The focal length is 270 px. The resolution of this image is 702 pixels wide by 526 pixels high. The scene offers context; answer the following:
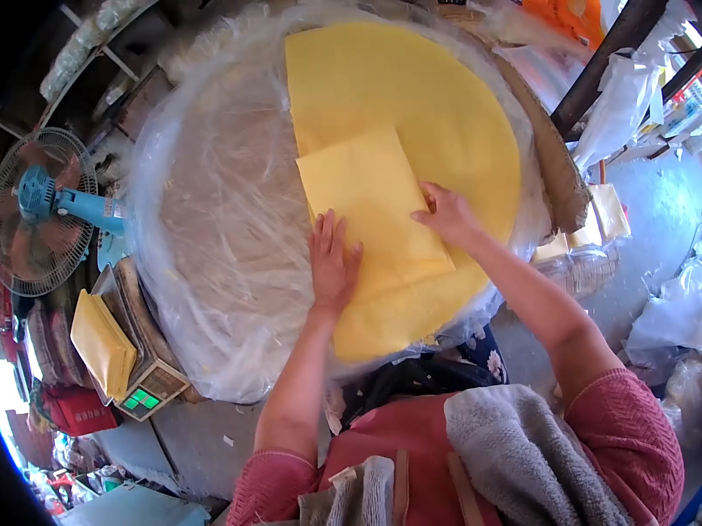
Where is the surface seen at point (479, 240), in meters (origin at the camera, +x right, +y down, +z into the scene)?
(0.171, -0.031, 0.331)

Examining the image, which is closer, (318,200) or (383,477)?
(383,477)

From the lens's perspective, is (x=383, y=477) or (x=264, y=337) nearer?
(x=383, y=477)

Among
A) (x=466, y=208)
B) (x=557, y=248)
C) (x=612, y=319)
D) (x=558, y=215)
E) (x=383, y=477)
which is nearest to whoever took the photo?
(x=383, y=477)

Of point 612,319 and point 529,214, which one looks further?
point 612,319

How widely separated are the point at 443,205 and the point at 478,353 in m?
0.27

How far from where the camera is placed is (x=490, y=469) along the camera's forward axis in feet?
0.41

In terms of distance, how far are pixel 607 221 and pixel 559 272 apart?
1.001ft

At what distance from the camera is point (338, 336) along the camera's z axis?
0.45 meters

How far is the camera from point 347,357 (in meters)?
0.45

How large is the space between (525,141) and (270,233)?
526 millimetres

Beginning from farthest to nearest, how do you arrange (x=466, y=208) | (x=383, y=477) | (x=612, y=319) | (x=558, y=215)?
(x=612, y=319)
(x=558, y=215)
(x=466, y=208)
(x=383, y=477)

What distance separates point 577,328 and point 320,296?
1.230 ft

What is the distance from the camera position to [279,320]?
461 millimetres

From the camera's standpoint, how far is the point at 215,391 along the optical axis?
43.0 cm

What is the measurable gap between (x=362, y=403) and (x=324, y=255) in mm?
282

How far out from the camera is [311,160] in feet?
1.61

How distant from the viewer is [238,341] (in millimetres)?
450

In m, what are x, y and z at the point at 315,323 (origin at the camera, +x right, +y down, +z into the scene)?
(-0.054, 0.090, 0.401)

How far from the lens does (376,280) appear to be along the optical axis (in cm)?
43.3

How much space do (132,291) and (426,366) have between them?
62.4 centimetres

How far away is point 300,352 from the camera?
37.2 centimetres

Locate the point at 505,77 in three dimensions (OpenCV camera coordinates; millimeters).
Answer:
(312, -398, 400)
